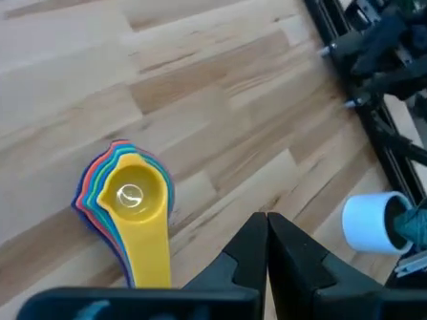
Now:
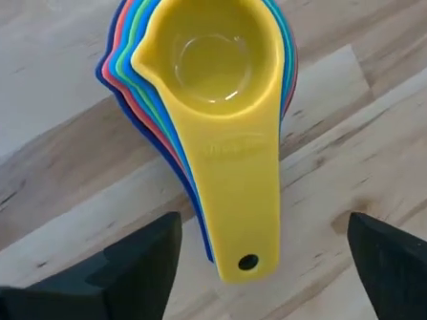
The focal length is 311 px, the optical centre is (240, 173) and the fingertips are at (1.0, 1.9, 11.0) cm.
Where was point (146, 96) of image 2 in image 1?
[102, 215]
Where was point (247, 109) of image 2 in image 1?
[151, 217]
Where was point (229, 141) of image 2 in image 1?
[144, 233]
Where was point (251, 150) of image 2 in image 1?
[155, 236]
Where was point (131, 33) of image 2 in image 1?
[94, 187]
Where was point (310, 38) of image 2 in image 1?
[181, 168]
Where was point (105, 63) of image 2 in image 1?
[78, 200]
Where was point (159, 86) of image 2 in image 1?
[110, 211]
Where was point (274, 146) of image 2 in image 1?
[165, 233]
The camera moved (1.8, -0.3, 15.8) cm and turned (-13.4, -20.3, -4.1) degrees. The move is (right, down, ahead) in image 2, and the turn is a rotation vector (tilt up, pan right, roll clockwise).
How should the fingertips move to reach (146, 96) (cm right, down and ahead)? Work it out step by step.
Same point in image 1: (102, 215)
Lens distortion: small
Without the rotation = (102, 215) rotated by (13.4, 20.3, 4.1) degrees = (221, 135)
Parallax in x = 221 - 146 = 75 px
Pixels from centre = 221 - 240 = -19 px
Depth = (focal length · move right - pixels from centre · move ahead) / parallax = (311 · 1.8 - (-19) · 15.8) / 75 = (559.8 - (-300.2)) / 75 = 860 / 75 = 11.5 cm
Right of the camera = (x - centre x) · depth / focal length = (146 - 240) · 11.5 / 311 = -3.5 cm
Down from the camera = (y - centre y) · depth / focal length = (96 - 173) · 11.5 / 311 = -2.8 cm
From the fingertips = (right, down, depth) - fingertips = (-3.5, -2.8, 11.5) - (1.0, 1.9, 11.0) = (-4.5, -4.7, 0.5) cm
Between the fingers? no
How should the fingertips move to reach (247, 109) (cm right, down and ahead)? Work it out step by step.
Same point in image 1: (151, 217)
Lens distortion: small
Without the rotation = (151, 217) rotated by (13.4, 20.3, 4.1) degrees = (264, 141)
Parallax in y = 141 - 109 = 32 px
Pixels from centre = 141 - 173 = -32 px
Depth = (focal length · move down - pixels from centre · move ahead) / parallax = (311 · (-0.3) - (-32) · 15.8) / 32 = (-93.3 - (-505.6)) / 32 = 412.3 / 32 = 12.9 cm
Right of the camera = (x - centre x) · depth / focal length = (247 - 240) · 12.9 / 311 = 0.3 cm
Down from the camera = (y - centre y) · depth / focal length = (109 - 173) · 12.9 / 311 = -2.7 cm
From the fingertips = (right, down, depth) - fingertips = (0.3, -2.7, 12.9) - (1.0, 1.9, 11.0) = (-0.7, -4.6, 1.9) cm
Between the fingers? no
